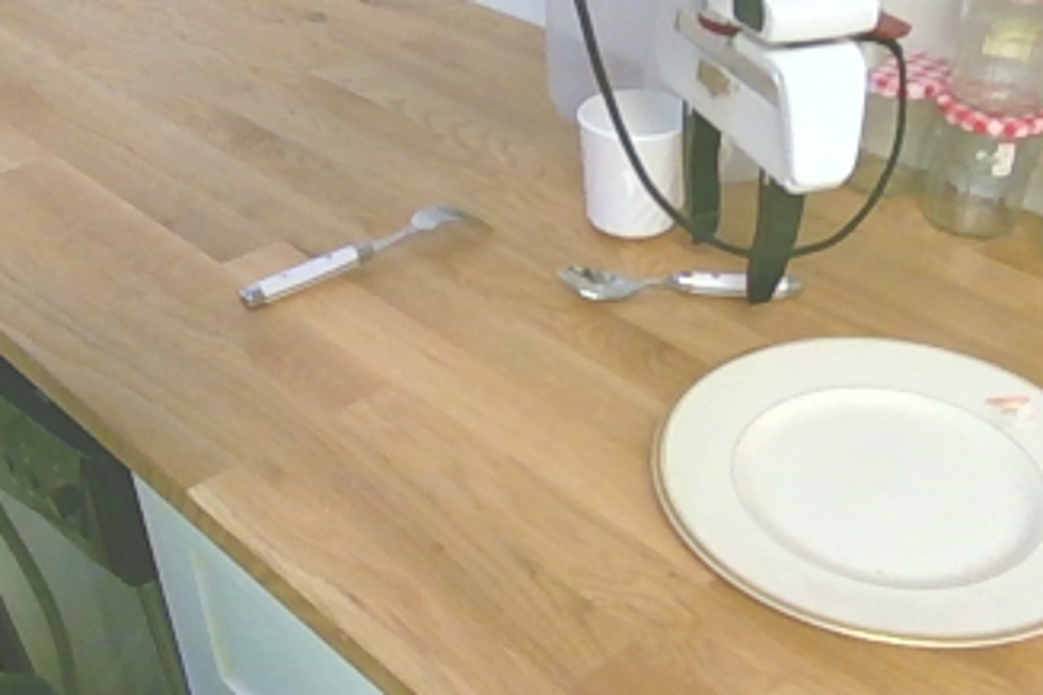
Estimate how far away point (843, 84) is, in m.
0.653
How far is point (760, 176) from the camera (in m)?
0.727
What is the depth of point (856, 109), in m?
0.662
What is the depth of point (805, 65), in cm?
64.6
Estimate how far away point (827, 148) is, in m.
0.666
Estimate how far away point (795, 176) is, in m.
0.673
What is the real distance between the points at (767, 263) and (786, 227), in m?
0.025
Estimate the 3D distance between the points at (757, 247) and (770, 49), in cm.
13.1
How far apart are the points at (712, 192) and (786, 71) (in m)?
0.182
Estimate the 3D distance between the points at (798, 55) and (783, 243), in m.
0.130
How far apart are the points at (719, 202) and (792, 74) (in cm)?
18.9
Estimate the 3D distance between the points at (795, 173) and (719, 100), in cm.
9.7
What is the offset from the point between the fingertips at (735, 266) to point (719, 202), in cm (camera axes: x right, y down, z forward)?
-0.8, -4.4, 1.6
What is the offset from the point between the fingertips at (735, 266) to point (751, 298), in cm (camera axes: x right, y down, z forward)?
0.4, 2.6, -4.2
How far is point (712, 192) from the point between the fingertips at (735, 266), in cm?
5.2
